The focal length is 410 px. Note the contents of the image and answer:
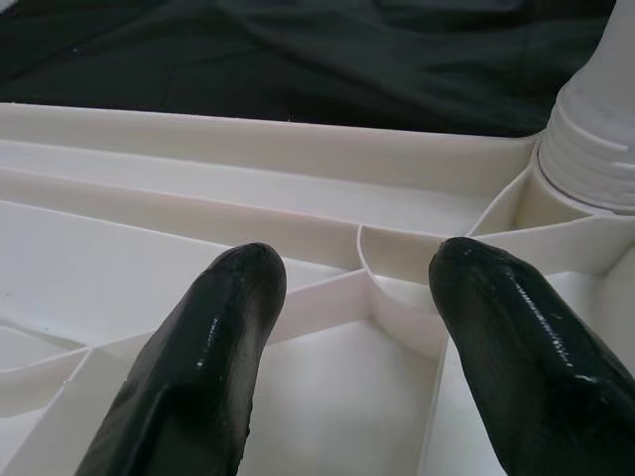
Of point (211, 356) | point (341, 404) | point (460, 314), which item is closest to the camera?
point (211, 356)

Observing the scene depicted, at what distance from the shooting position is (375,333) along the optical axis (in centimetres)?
14.8

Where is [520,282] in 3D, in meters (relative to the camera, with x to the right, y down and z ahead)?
(0.035, 0.008, 0.070)

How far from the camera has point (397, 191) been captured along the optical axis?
196mm

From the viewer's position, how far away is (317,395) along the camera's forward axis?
0.140 metres

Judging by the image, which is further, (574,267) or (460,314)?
(574,267)

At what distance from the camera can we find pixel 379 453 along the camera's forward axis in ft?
0.398

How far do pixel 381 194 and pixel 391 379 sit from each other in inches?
3.61

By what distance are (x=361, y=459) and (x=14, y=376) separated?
0.126 metres

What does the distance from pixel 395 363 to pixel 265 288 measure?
7.5 cm

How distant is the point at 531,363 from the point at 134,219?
20.5 centimetres

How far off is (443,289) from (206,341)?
5.5 cm

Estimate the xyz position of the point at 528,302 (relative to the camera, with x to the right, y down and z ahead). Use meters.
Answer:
(0.034, 0.011, 0.066)

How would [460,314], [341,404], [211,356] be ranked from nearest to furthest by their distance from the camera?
1. [211,356]
2. [460,314]
3. [341,404]

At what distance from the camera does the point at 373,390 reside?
13.6 cm

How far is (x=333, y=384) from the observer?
0.141 metres

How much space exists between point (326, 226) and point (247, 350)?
9.6 cm

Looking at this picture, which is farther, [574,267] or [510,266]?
[574,267]

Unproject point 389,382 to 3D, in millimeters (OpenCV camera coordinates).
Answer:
(23, 50, 136)

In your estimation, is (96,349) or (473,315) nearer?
(473,315)

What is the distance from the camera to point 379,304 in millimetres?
143

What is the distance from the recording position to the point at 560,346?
5.9 centimetres

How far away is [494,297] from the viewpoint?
0.234ft
